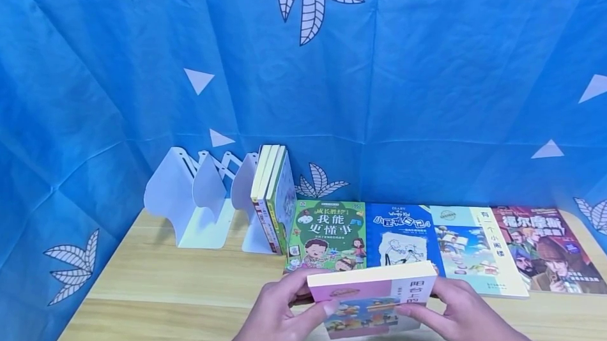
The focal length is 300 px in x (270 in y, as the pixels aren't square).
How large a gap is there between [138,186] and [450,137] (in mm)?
675

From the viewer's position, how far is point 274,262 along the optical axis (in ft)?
2.120

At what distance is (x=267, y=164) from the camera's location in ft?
1.814

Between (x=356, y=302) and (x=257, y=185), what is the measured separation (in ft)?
0.821

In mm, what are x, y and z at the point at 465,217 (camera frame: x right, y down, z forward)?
(353, 113, 654)

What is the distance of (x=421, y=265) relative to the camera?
31.7 centimetres

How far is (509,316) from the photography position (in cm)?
50.8

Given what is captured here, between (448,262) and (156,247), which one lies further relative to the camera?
(156,247)

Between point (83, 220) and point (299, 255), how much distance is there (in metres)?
0.425

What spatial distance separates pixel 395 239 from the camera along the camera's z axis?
0.630m

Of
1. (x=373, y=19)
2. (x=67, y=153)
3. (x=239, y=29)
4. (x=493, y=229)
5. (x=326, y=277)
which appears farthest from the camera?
(x=493, y=229)

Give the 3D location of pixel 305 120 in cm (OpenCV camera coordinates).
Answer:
(0.4, -10.3, 55.4)

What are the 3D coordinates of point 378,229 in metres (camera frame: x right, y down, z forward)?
(0.162, 0.139, 0.652)

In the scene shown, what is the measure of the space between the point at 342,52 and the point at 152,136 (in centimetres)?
42.4

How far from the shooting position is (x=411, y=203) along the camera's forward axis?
691mm

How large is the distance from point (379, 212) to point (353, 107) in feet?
0.996

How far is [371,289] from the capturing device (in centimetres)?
33.6

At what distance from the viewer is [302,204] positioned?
72.8 cm

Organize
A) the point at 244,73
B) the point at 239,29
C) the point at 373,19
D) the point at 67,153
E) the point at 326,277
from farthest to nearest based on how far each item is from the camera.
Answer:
the point at 67,153
the point at 244,73
the point at 239,29
the point at 373,19
the point at 326,277

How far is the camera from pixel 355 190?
68.8cm

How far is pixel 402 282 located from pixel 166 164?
0.501m

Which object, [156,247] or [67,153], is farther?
[156,247]

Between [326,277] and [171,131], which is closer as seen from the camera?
[326,277]
